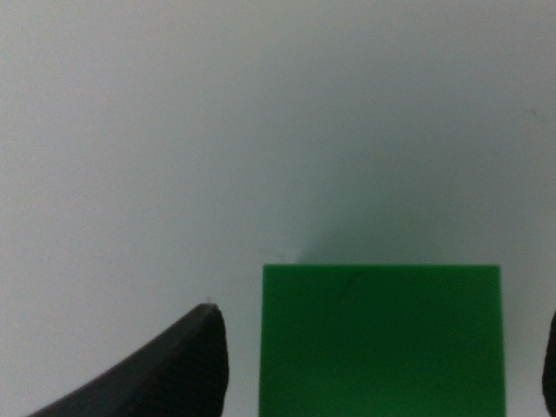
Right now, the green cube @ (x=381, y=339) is 0.8 centimeters from the gripper tips.
